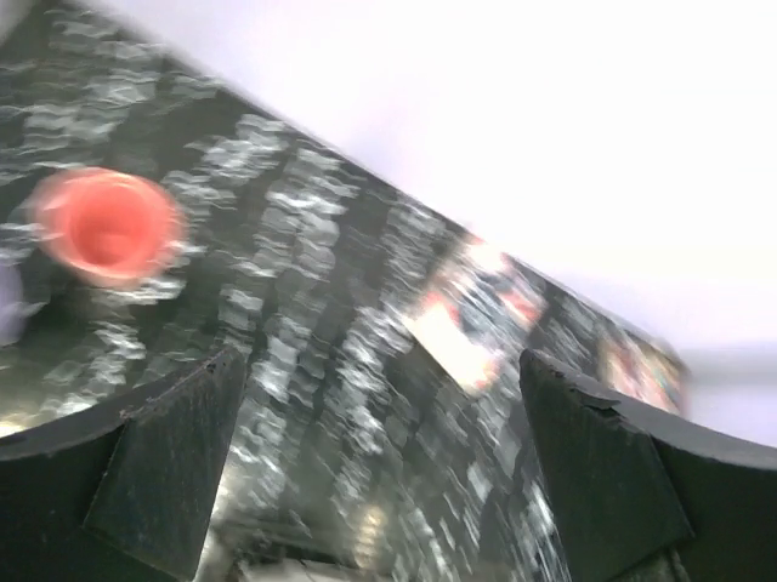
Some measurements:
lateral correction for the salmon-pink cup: left
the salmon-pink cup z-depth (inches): 15.7
